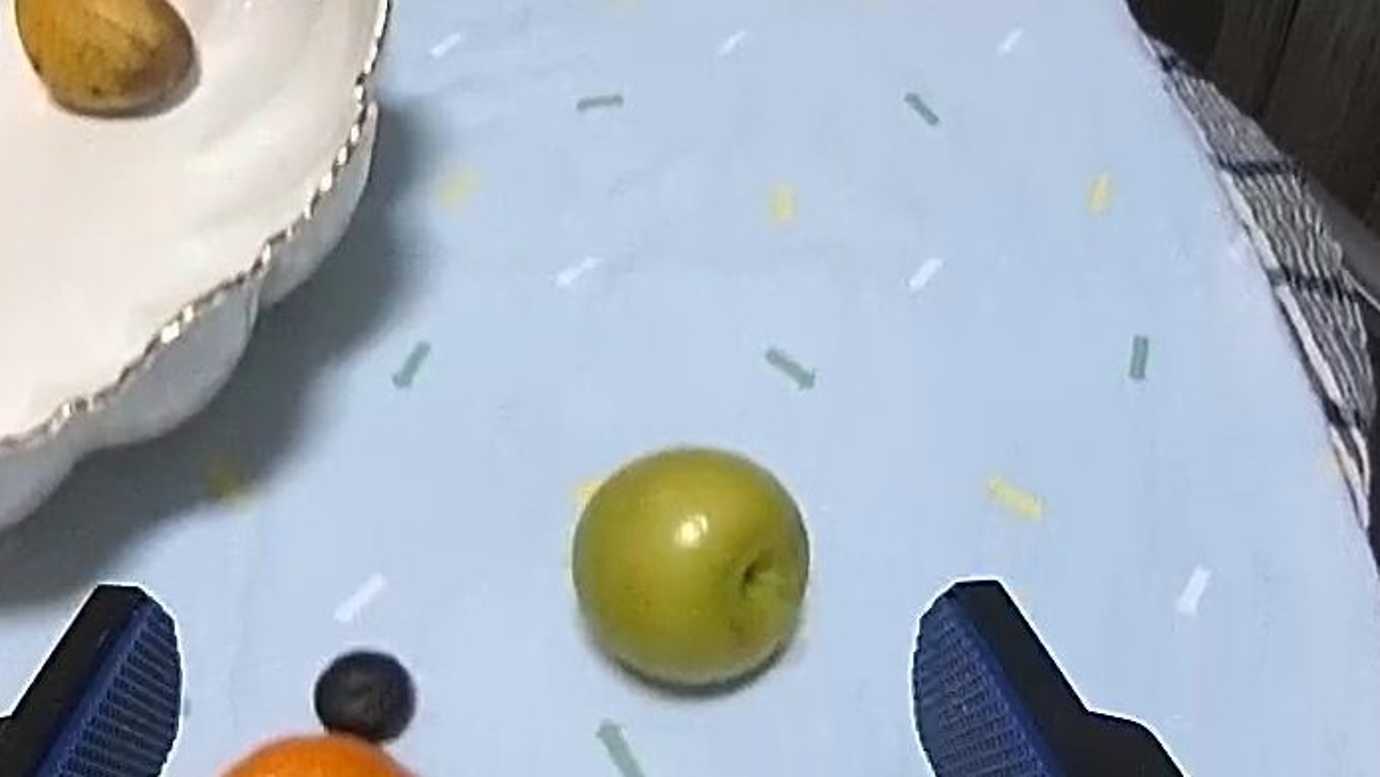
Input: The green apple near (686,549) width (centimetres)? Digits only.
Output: 4.7
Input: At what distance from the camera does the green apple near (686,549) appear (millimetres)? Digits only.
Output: 227
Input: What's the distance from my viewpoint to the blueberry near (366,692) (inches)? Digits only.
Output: 9.6
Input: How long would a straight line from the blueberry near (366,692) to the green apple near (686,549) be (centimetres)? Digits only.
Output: 7.5
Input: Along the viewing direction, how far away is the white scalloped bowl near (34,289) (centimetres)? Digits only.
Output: 33.6
